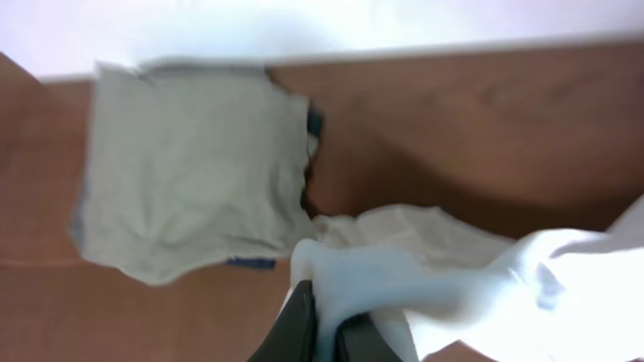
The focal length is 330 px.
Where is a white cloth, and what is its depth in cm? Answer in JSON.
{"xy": [197, 161], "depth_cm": 40.9}
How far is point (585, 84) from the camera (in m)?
0.500
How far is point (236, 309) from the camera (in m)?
0.424
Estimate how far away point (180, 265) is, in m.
0.356
